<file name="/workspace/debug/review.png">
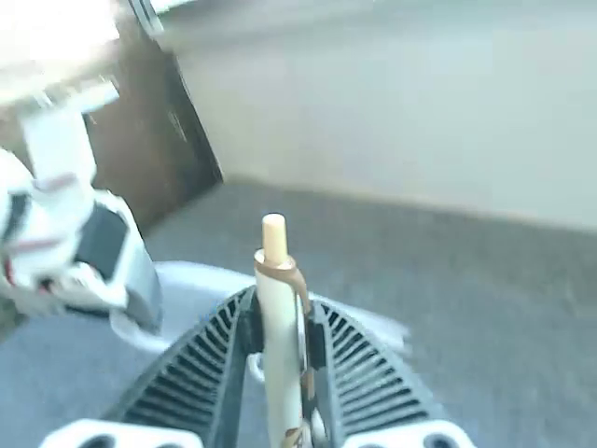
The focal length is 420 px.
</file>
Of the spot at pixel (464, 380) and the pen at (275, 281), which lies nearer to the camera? The pen at (275, 281)
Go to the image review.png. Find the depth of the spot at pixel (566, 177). 0.430 m
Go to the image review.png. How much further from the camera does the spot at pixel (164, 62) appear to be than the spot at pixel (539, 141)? 0.267 m
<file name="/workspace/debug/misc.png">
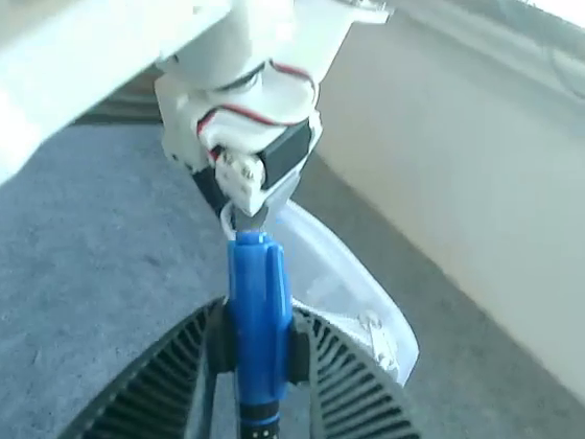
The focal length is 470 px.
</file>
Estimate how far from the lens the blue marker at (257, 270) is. 0.121 m
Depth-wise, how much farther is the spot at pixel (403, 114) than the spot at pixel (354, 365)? 0.503 m
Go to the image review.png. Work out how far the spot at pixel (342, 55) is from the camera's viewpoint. 0.498 m
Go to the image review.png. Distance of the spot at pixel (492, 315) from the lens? 0.386 m
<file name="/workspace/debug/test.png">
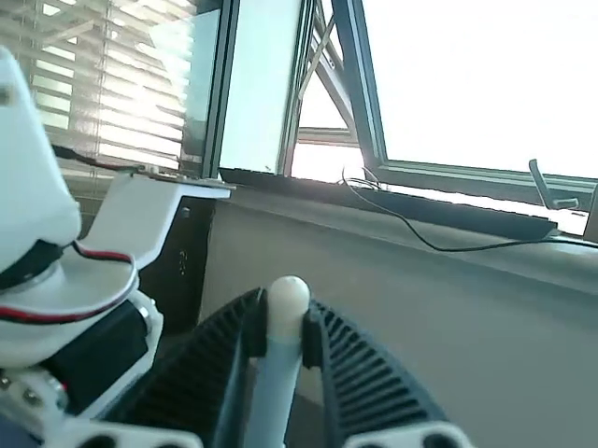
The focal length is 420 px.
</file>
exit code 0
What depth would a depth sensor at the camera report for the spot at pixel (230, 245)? 0.663 m
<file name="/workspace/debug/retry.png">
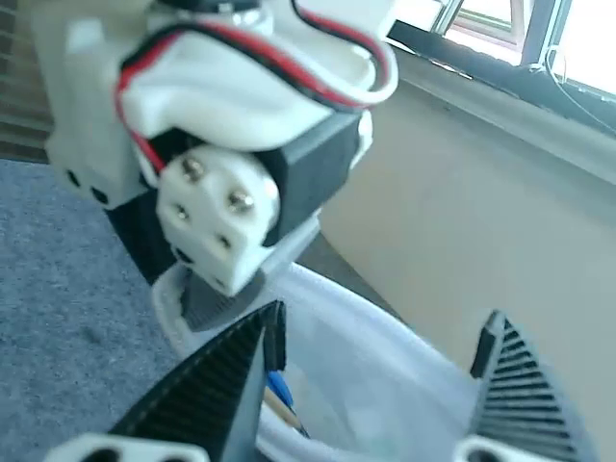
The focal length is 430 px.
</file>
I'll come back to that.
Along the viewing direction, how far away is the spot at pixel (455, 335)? 0.467 m
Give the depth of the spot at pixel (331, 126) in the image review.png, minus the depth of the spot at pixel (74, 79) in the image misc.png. 0.460 m
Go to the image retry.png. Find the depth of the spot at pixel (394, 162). 0.523 m
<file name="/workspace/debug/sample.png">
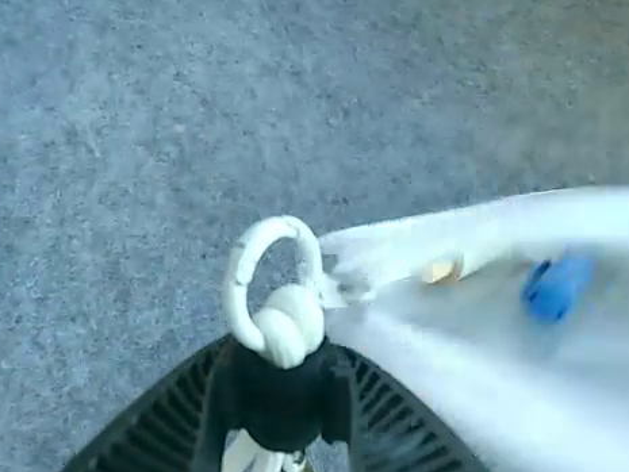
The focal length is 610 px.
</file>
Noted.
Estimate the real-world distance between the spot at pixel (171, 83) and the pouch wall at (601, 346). 0.237 m
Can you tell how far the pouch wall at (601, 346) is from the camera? 0.272 m
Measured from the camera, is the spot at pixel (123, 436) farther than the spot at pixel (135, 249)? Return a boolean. False
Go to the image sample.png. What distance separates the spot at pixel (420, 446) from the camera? 0.094 m
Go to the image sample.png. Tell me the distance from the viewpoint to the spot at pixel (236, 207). 0.271 m
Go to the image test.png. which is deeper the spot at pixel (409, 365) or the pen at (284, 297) The spot at pixel (409, 365)
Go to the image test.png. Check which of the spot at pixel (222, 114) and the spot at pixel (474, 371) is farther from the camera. The spot at pixel (222, 114)
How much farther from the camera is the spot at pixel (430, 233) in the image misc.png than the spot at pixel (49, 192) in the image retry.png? 0.170 m
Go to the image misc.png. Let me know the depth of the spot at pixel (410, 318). 0.509 m
